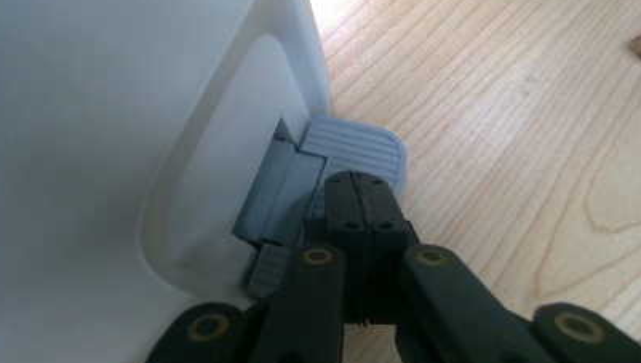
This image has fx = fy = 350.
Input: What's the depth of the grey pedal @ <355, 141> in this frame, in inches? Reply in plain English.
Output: The distance between the lens and the grey pedal @ <355, 141> is 4.3 inches.
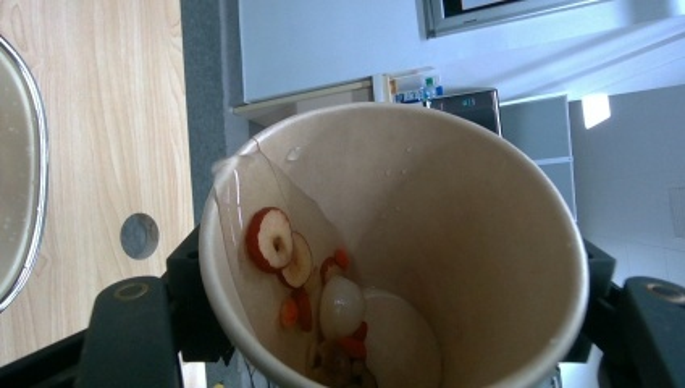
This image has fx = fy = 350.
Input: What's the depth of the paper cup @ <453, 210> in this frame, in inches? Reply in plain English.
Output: The distance between the lens and the paper cup @ <453, 210> is 4.1 inches.
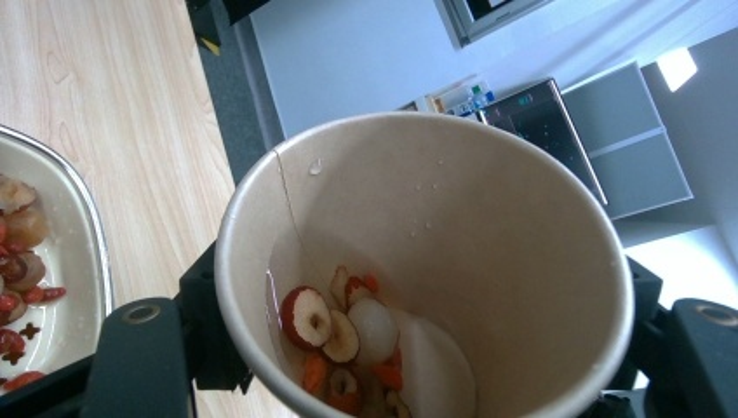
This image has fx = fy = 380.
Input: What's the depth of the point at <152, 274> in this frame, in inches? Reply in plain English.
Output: The distance between the lens and the point at <152, 274> is 13.6 inches.
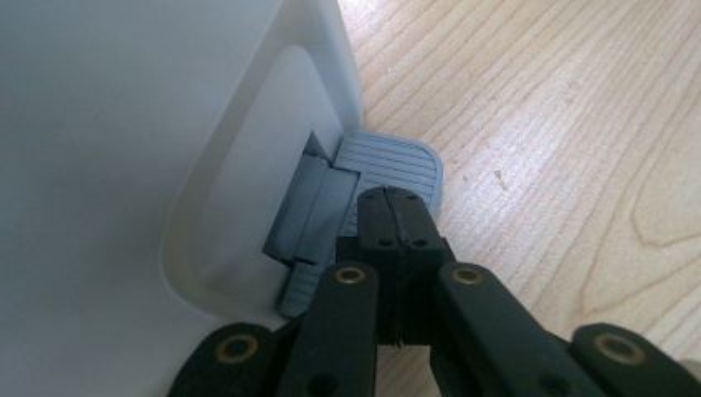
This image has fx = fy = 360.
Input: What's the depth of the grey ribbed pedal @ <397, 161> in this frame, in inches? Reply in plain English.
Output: The distance between the lens and the grey ribbed pedal @ <397, 161> is 4.4 inches.
